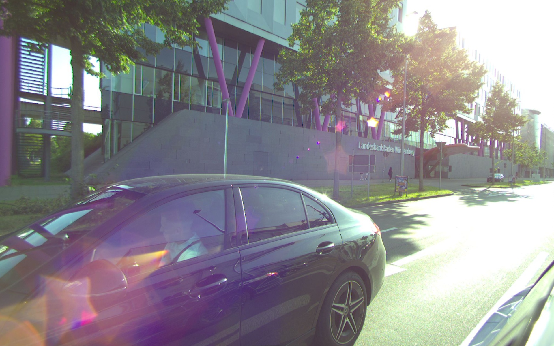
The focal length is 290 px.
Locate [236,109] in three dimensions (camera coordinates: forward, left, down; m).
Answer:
(23.02, 2.94, -4.65)

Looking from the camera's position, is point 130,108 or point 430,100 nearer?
point 430,100

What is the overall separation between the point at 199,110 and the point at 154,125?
3.49 meters

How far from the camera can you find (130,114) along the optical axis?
1988 centimetres

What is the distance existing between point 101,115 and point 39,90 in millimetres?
7710

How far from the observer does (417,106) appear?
20584 mm

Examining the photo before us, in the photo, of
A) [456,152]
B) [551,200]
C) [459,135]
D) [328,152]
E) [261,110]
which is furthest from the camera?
[459,135]

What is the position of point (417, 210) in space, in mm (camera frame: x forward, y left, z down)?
(10801, -5450, 1501)

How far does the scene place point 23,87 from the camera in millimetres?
22488

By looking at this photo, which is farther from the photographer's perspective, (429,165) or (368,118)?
(429,165)

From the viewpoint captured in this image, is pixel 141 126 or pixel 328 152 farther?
pixel 328 152

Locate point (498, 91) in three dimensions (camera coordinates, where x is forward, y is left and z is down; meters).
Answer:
(32.93, -25.86, -8.64)

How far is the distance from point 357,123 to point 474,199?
70.9ft

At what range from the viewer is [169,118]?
1949cm

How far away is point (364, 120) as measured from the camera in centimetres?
3671

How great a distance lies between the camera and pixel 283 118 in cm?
2841

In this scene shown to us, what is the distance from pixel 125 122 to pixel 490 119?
37.1m

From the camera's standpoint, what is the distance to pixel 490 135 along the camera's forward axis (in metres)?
32.9

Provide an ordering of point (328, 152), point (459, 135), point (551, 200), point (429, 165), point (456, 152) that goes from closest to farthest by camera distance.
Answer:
point (551, 200) → point (328, 152) → point (456, 152) → point (429, 165) → point (459, 135)

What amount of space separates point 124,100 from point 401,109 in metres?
19.3

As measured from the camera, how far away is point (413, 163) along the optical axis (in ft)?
141

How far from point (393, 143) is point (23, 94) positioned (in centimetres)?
3921

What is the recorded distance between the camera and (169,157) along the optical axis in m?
19.3
